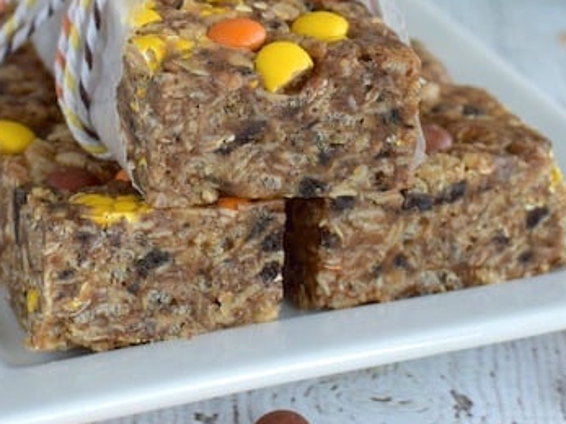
1. Tell me the distance from the camera to the granola bar at x=265, y=92. (Unit: metres) Reply in plain English.
It's about 0.498 m away.
2. Check: point x=87, y=18 nearer than 0.87 m to camera?
yes
3. What depth would a depth sensor at the camera report for point x=296, y=260? (Unit: metres) Reply in plain English.
Somewhere near 0.516 m.
4. From this vantage point, how far off is point x=48, y=333? (Unit: metres) Reply in plain English.
Approximately 0.495 m.
5. Find the depth of point x=113, y=336. (Unit: metres) Reply in plain English.
Roughly 0.499 m from the viewpoint.
6. Quick check: how far is point x=87, y=18 from the granola bar at x=265, y=92? (Unit: metres) Reply in plain English.
I get 0.048 m.
